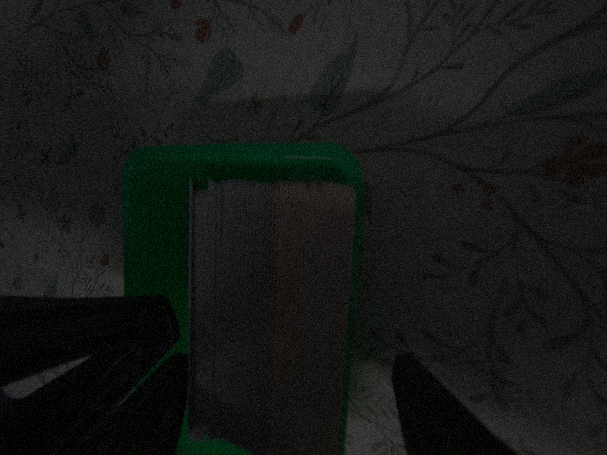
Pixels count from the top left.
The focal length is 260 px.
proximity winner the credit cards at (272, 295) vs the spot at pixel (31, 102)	The credit cards at (272, 295).
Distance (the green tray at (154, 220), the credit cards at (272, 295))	0.066 m.
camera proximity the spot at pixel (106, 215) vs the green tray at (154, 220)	The green tray at (154, 220).
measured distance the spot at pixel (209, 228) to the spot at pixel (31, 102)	0.219 m.
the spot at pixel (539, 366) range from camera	0.096 m.
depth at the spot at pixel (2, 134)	0.196 m.
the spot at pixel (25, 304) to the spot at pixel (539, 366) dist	0.177 m.
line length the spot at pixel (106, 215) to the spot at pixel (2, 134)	0.137 m.
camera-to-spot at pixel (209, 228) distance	0.081 m.
